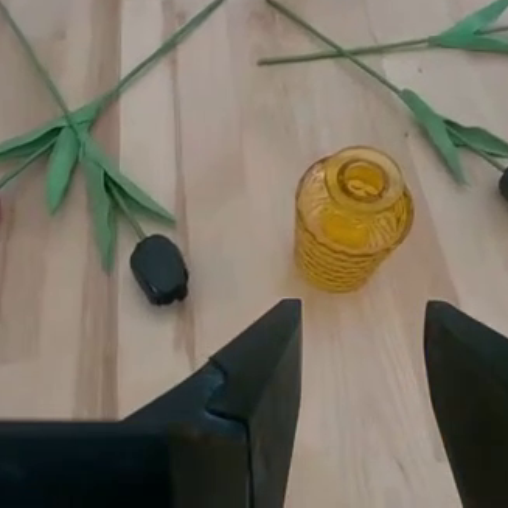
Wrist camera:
- forward reach from the jaw tips to the yellow vase: 170 millimetres
